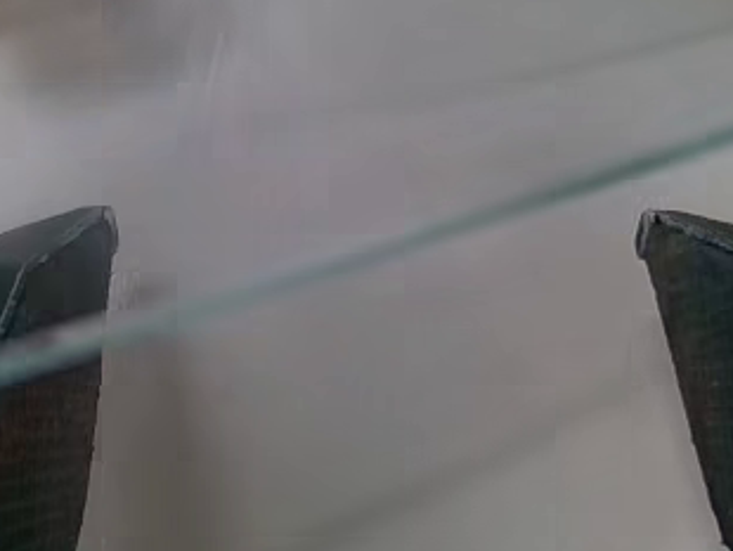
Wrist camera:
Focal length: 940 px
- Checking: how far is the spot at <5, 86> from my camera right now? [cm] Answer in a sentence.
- The spot at <5, 86> is at a depth of 11.5 centimeters.
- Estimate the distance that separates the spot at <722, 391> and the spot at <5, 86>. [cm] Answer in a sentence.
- Measured in 3D, the distance from the spot at <722, 391> to the spot at <5, 86> is 9.0 centimeters.
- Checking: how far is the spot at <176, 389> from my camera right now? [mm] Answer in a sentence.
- From the lens, the spot at <176, 389> is about 102 millimeters away.
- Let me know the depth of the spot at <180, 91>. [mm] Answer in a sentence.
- The spot at <180, 91> lies at roughly 121 millimeters from the camera.
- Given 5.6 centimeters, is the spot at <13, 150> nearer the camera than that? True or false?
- false
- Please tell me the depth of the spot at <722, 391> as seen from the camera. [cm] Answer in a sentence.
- The spot at <722, 391> lies at roughly 9.0 centimeters from the camera.
